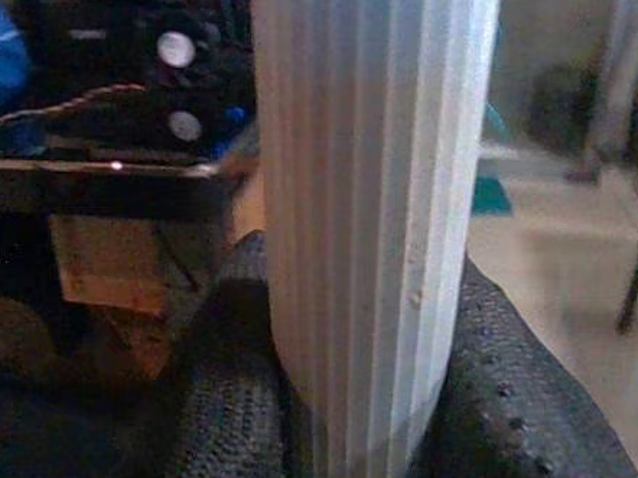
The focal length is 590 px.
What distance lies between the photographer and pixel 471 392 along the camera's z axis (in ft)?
0.220

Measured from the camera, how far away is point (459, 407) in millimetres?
68

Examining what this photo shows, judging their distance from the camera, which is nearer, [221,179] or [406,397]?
[406,397]

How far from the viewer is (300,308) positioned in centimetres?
6.2

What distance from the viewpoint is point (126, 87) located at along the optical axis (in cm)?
91.3

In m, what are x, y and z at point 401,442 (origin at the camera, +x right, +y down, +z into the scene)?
(0.010, 0.023, 0.069)

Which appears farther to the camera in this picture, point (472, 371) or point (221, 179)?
point (221, 179)

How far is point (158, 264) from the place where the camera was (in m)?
0.804

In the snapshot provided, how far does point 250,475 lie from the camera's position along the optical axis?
6.1cm

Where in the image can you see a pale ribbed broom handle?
[377, 161]

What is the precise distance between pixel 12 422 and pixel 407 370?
1.017 meters

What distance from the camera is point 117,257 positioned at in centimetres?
81.8

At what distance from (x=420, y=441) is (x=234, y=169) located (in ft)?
2.067

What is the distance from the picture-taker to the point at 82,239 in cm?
81.0

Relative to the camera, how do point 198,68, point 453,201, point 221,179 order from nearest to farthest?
point 453,201 → point 221,179 → point 198,68

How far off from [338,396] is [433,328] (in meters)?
0.013

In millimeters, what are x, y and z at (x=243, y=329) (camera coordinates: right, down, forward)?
(-9, 11, 70)
